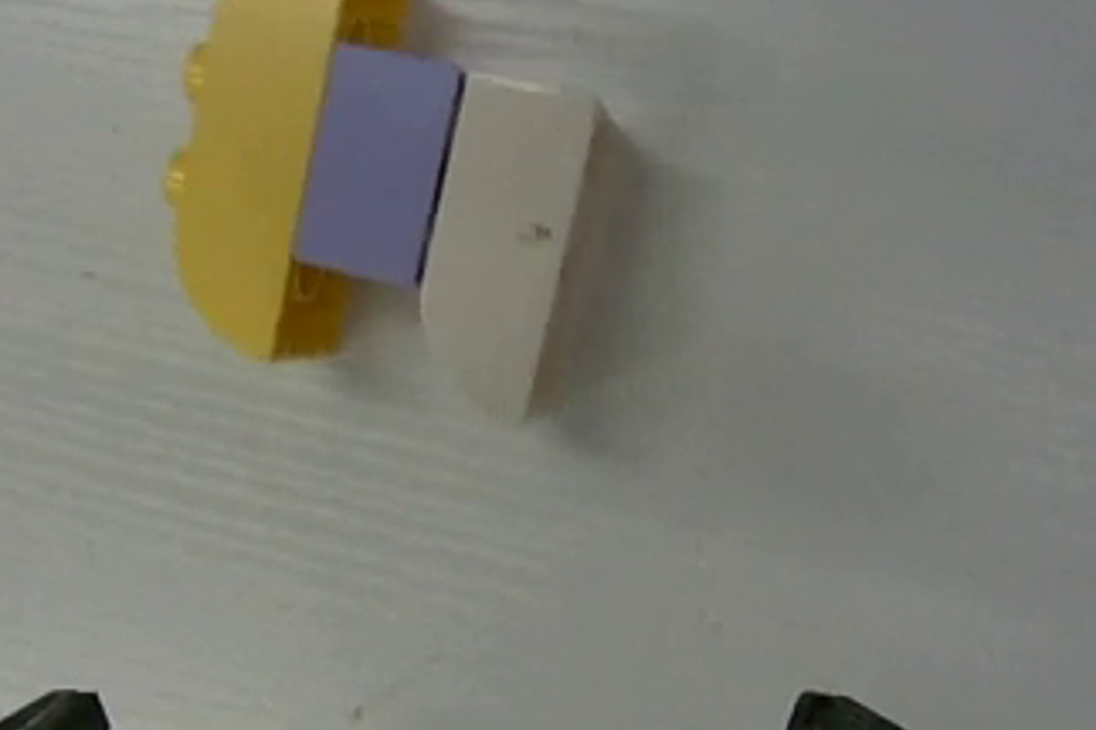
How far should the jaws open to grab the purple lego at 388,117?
~1.9 centimeters
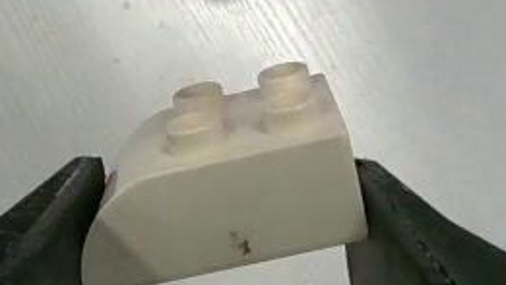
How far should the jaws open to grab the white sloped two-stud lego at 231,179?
~3.9 centimeters
